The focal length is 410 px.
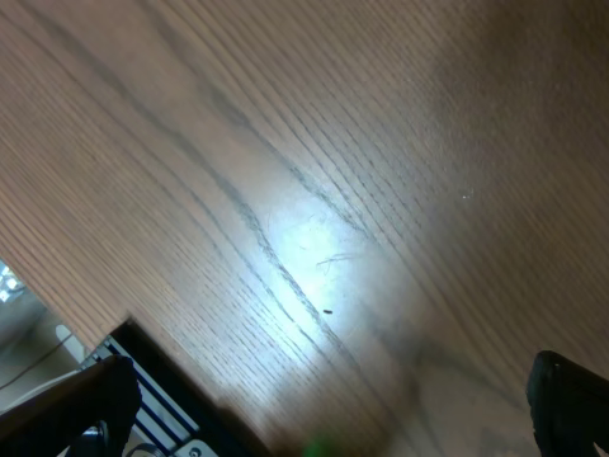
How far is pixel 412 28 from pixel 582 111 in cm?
9.9

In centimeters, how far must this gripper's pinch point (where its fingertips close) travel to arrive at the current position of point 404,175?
17.2

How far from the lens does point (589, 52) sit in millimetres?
198

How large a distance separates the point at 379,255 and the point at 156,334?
7.81 inches

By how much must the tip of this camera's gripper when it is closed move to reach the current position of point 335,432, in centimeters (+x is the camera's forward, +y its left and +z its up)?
(22.4, -2.1, -12.5)

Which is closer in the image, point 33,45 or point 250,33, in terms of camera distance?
point 250,33

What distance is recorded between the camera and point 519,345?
0.835 ft

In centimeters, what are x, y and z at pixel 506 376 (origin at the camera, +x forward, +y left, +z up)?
(26.3, -13.3, -9.7)

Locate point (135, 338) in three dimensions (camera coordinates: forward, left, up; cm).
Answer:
(34.5, 14.0, -9.1)

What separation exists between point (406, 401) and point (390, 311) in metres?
0.073

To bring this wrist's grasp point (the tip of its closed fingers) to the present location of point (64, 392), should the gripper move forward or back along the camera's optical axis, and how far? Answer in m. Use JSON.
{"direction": "back", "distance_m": 0.021}

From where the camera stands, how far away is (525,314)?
0.247m

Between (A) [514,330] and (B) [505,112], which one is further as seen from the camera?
(A) [514,330]

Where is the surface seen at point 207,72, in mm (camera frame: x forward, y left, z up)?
(260, 61, 97)

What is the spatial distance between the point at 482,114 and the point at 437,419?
0.210 m

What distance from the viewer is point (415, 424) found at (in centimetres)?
29.5

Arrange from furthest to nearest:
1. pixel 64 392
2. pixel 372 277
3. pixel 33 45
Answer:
pixel 33 45, pixel 372 277, pixel 64 392

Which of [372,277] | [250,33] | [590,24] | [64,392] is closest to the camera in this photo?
[64,392]

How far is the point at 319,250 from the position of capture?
275 millimetres

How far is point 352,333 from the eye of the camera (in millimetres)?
287

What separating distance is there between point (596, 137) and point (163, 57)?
0.258m

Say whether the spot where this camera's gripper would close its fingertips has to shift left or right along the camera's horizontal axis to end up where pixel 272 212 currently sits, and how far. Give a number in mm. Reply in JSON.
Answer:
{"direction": "left", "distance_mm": 25}

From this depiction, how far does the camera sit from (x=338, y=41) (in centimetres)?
23.2

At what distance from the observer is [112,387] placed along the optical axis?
8.7 centimetres

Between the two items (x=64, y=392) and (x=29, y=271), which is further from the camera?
(x=29, y=271)

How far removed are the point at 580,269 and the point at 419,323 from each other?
100 millimetres

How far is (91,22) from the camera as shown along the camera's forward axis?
0.895ft
